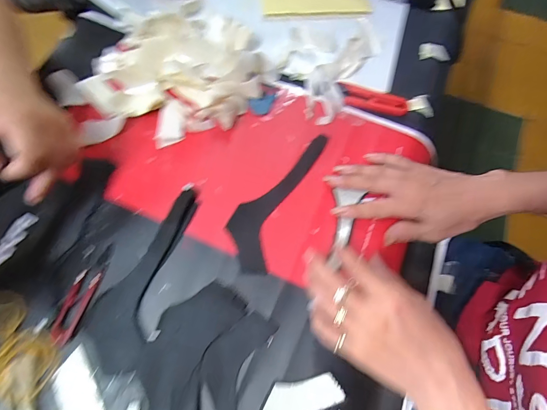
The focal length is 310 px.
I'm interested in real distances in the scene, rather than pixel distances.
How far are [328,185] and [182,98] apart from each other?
0.216 meters

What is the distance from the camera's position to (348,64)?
1.377 feet

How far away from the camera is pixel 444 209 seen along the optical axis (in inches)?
12.45

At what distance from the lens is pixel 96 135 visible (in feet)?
1.256

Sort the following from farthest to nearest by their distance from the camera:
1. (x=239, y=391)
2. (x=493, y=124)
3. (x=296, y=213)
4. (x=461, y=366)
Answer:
1. (x=493, y=124)
2. (x=296, y=213)
3. (x=239, y=391)
4. (x=461, y=366)

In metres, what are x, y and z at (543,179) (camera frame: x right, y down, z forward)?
(0.275, -0.026, 0.318)

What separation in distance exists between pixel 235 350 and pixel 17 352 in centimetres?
20.6

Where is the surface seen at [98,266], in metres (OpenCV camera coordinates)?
(-0.184, 0.065, 0.330)

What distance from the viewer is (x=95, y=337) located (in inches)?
12.13

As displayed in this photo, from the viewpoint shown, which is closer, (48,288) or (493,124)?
(48,288)

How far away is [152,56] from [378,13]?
0.321 m

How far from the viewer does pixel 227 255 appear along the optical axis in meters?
0.336

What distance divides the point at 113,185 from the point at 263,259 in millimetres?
196

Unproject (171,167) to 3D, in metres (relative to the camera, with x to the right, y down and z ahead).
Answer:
(-0.120, -0.044, 0.370)

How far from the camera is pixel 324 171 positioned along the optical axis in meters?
0.368

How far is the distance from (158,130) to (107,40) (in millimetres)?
187

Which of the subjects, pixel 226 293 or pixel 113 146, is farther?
pixel 113 146

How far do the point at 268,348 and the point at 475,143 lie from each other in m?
1.350

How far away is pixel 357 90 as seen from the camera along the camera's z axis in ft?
1.307

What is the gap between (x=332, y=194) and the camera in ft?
1.177

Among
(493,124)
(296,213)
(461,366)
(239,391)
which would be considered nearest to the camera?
(461,366)

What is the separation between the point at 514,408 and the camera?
0.265 meters
